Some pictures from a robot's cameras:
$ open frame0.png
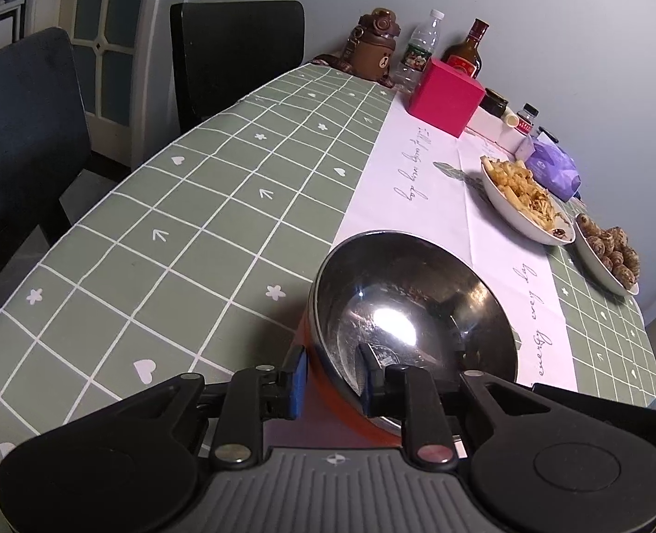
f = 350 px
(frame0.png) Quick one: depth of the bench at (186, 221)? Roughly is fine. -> Its depth is about 25 cm.
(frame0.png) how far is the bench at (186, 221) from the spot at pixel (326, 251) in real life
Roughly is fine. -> Just about 12 cm.
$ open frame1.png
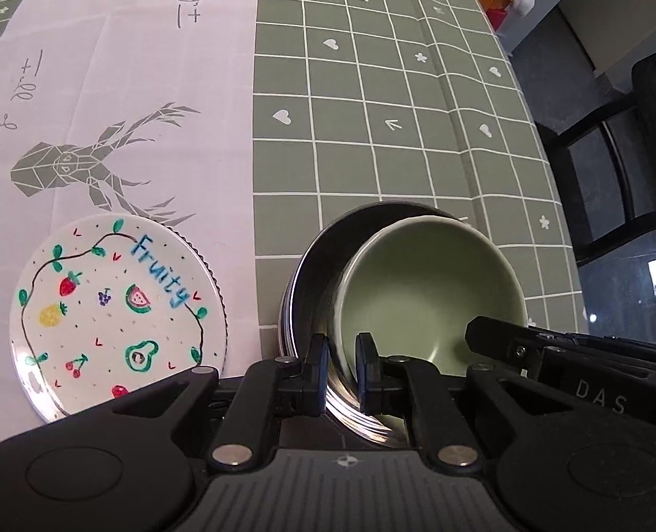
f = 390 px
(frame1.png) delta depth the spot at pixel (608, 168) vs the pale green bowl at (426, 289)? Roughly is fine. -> Around 136 cm deeper.
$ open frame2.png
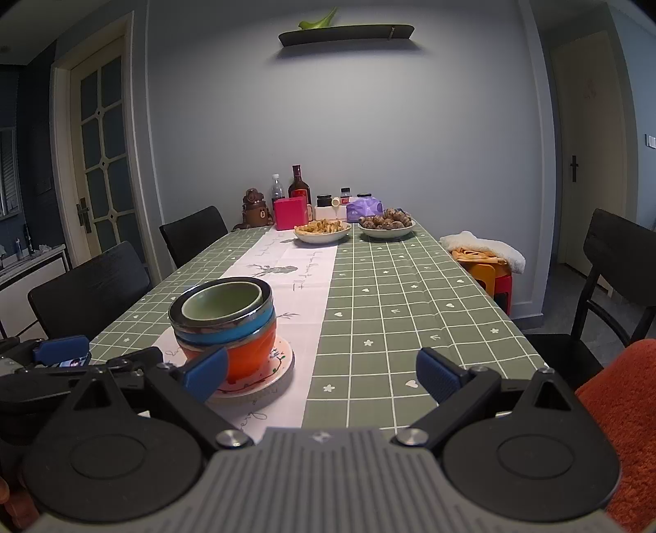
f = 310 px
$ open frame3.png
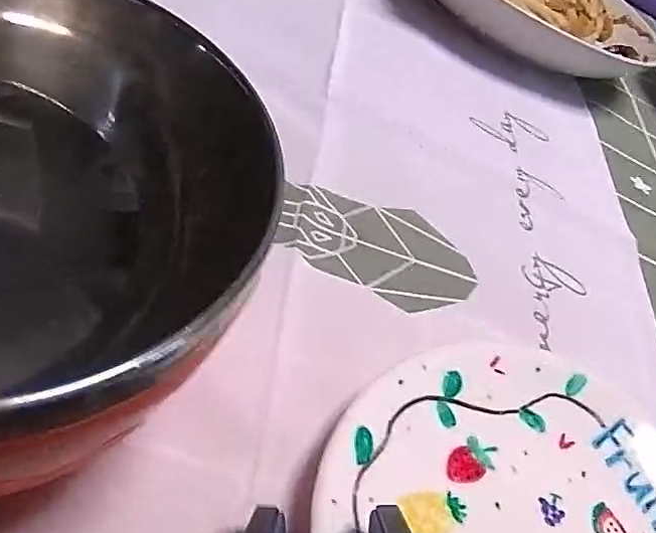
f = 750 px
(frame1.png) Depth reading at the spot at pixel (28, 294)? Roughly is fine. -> Roughly 19 cm from the viewpoint.
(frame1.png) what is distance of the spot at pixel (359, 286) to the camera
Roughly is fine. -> Approximately 18 cm.
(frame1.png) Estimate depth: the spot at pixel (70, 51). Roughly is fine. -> It's roughly 26 cm from the lens.
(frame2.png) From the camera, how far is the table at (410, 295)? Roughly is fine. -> Close to 57 cm.
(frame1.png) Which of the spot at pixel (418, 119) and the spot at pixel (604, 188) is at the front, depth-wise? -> That's the spot at pixel (418, 119).
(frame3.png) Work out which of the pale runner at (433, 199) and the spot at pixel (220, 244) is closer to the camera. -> The spot at pixel (220, 244) is closer.
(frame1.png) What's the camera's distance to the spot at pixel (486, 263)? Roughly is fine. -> 17 cm from the camera.
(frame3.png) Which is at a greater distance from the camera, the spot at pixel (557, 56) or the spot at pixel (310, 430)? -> Farther: the spot at pixel (557, 56)
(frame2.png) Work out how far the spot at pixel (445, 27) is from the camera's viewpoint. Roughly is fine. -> The spot at pixel (445, 27) sits about 103 cm away.
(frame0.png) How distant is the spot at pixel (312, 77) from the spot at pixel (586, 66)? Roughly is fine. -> Estimated: 71 cm.
